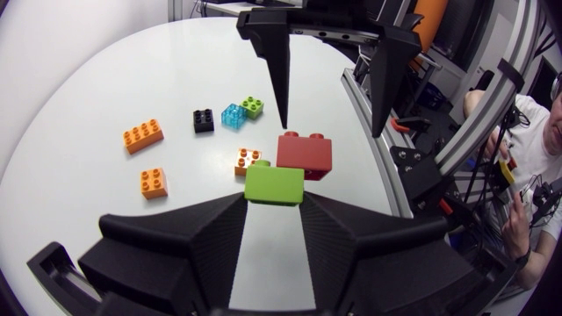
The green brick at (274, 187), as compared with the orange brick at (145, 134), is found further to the right in the image.
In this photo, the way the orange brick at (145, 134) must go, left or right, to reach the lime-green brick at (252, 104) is right.
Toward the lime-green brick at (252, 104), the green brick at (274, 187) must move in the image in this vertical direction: up.
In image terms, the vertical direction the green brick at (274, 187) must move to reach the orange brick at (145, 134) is up.
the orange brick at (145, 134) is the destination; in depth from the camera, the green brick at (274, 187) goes farther
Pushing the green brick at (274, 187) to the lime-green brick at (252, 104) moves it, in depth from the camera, farther
